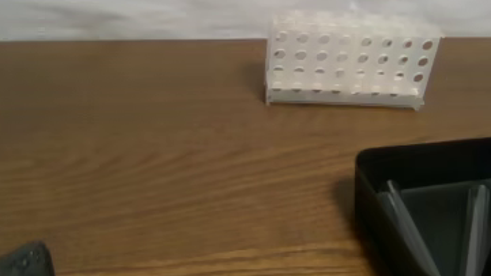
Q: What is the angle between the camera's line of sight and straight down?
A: 55 deg.
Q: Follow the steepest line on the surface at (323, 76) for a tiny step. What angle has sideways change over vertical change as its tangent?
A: 1 deg.
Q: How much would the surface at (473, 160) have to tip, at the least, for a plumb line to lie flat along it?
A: 6 deg.
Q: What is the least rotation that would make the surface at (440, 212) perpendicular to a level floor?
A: 88 deg.
